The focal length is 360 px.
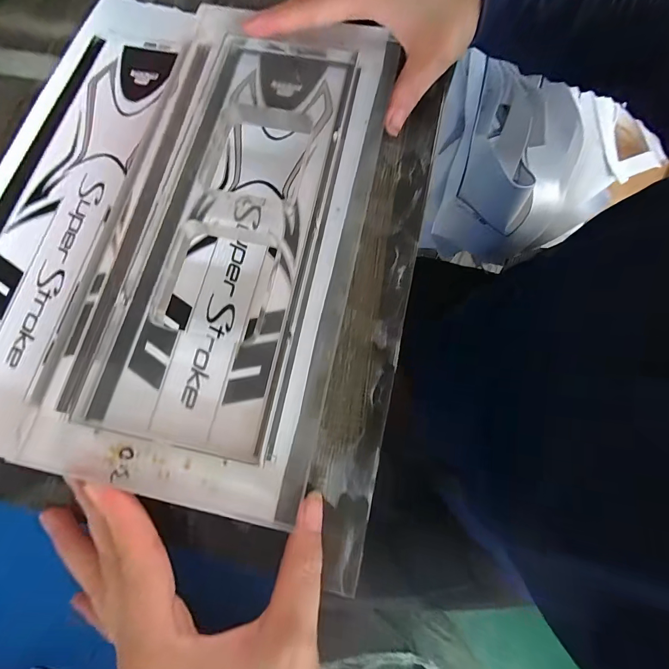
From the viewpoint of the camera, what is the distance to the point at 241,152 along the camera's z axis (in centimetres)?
24.7

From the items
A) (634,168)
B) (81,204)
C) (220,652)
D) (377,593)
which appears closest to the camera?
(220,652)

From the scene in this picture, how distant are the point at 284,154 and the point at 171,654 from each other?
0.895 ft

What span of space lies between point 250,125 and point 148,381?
0.183 m

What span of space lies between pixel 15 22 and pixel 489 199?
513mm

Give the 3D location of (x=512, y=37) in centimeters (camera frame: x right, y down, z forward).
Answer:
(13.3, -22.3, 25.8)

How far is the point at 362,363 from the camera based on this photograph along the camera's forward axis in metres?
0.215

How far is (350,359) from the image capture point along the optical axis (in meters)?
0.215

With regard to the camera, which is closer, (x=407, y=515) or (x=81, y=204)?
(x=81, y=204)

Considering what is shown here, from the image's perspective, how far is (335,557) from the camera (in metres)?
0.190

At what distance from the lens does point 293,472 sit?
0.648ft

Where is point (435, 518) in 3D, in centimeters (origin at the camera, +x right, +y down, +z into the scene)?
(13.2, 23.8, 48.0)

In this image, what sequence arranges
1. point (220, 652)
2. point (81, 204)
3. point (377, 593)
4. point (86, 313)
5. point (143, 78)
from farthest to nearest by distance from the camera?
1. point (377, 593)
2. point (143, 78)
3. point (81, 204)
4. point (86, 313)
5. point (220, 652)

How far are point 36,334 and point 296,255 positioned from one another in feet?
0.549

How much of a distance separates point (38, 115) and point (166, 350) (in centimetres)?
22.1

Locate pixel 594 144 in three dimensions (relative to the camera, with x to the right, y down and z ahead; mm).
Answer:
(344, -253, 464)

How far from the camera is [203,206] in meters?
0.227

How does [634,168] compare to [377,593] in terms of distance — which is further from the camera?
[634,168]

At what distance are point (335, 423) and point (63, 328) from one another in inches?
6.91

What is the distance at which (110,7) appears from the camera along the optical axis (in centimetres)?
27.7

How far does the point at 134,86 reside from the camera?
0.265m

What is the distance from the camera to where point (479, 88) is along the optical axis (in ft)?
1.357

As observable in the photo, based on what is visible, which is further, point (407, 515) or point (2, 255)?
point (407, 515)
